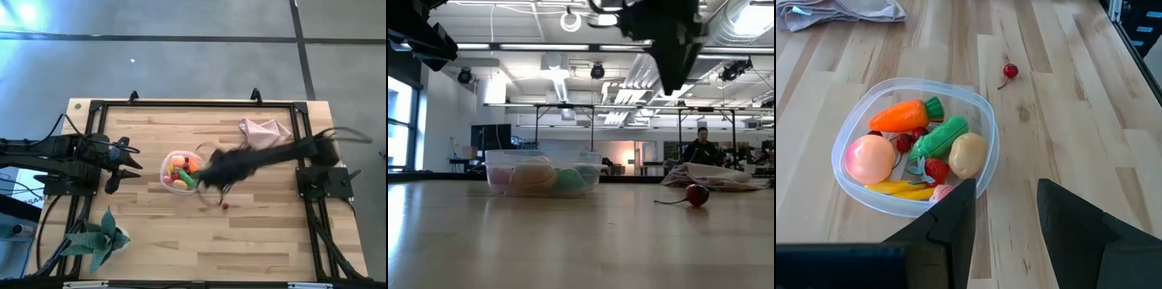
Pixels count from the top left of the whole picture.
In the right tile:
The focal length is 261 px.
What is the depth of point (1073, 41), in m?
0.543
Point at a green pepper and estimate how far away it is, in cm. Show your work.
Location: (939, 137)
Edge pixels: (911, 162), (967, 123)
Size in the image = sqrt((967 - 911)^2 + (162 - 123)^2) = 68 px
True size ≈ 8.5 cm
Distance from the camera = focal length * true size / size in the image = 261 * 8.5 / 68 = 32.6 cm
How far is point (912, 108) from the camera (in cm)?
32.0
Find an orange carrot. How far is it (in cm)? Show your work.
Location: (900, 115)
Edge pixels: (869, 124), (942, 108)
Size in the image = sqrt((942 - 869)^2 + (124 - 108)^2) = 75 px
True size ≈ 9.1 cm
Distance from the camera = focal length * true size / size in the image = 261 * 9.1 / 75 = 31.7 cm
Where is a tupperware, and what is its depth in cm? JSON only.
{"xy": [915, 144], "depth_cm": 31.4}
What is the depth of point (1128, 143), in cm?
39.6
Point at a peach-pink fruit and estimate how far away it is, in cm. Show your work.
Location: (870, 157)
Edge pixels: (852, 178), (889, 141)
Size in the image = sqrt((889 - 852)^2 + (178 - 141)^2) = 52 px
True size ≈ 5.4 cm
Distance from the camera = focal length * true size / size in the image = 261 * 5.4 / 52 = 27.1 cm
